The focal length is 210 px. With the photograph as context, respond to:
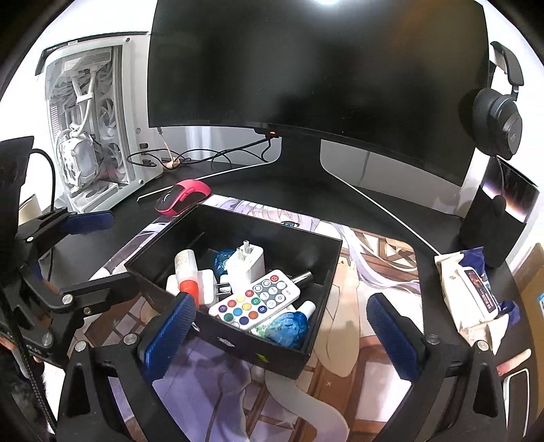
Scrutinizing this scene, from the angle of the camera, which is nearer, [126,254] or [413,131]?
[413,131]

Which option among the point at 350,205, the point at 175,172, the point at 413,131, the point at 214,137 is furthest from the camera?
the point at 214,137

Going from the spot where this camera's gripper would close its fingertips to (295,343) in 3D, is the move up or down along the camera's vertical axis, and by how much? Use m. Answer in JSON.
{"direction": "down", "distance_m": 0.053}

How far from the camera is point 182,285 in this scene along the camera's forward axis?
17.1cm

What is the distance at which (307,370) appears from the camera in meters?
0.160

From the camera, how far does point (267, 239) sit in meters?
0.223

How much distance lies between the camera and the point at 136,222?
1.048 ft

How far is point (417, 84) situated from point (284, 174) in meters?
0.349

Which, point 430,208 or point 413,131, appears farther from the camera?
point 430,208

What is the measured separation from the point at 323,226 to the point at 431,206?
356 millimetres

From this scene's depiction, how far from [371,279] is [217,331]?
0.641 ft

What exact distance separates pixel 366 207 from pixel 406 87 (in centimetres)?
23.7

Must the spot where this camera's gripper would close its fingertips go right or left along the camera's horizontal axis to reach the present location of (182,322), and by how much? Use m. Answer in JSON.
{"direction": "left", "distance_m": 0.051}

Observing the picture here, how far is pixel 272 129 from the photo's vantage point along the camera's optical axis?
283 millimetres

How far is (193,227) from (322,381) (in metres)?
0.217

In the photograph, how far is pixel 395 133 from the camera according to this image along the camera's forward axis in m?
0.225

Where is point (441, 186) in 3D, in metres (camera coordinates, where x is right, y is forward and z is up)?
(0.406, 0.404, 0.127)

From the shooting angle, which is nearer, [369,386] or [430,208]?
[369,386]

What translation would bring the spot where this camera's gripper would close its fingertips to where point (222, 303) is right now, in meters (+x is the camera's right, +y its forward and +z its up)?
(-0.057, 0.055, -0.027)

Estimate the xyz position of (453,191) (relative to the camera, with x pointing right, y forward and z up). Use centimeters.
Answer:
(44.9, 39.7, 11.8)

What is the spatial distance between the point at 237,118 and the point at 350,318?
1.054ft

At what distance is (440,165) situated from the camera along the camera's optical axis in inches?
8.70

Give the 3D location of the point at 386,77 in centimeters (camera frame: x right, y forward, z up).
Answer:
(13.5, 18.3, 20.3)

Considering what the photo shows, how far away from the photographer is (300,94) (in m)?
0.238

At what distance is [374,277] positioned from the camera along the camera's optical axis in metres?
0.248

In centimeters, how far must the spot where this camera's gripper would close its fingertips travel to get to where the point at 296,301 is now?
9.6

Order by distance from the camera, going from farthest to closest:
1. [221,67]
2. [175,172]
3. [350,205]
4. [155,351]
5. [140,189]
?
[175,172], [140,189], [350,205], [221,67], [155,351]
